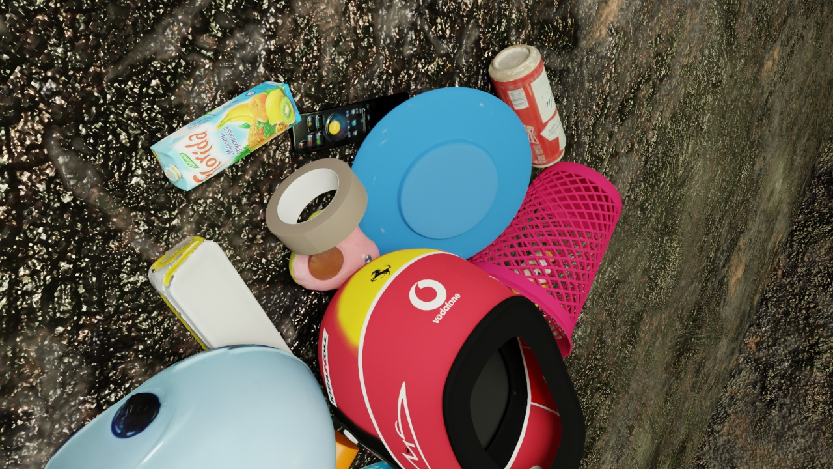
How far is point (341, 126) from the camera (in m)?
0.605
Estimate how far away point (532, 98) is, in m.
0.761
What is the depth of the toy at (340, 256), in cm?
62.7
